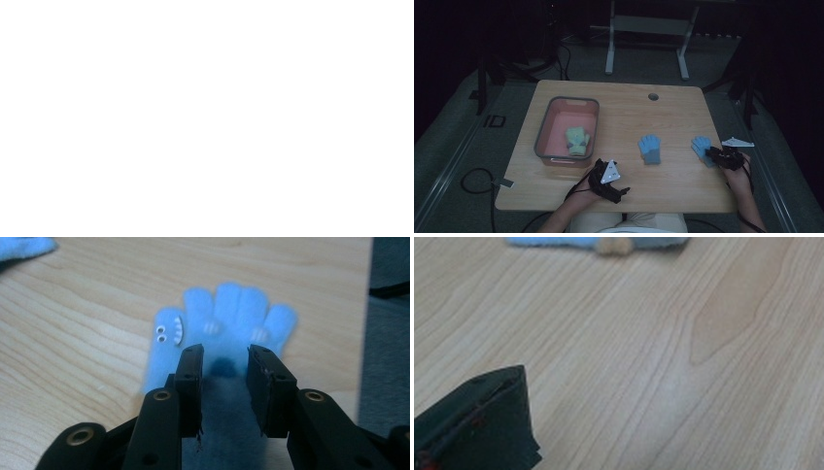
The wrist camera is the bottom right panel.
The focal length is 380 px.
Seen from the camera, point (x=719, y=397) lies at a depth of 13.0 centimeters.
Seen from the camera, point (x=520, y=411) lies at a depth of 8.9 centimeters.
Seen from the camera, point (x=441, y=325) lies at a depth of 18.8 centimeters.
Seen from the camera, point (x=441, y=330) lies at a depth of 18.6 centimeters.
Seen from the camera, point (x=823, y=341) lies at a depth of 13.5 centimeters.
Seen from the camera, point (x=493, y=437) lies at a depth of 7.9 centimeters.
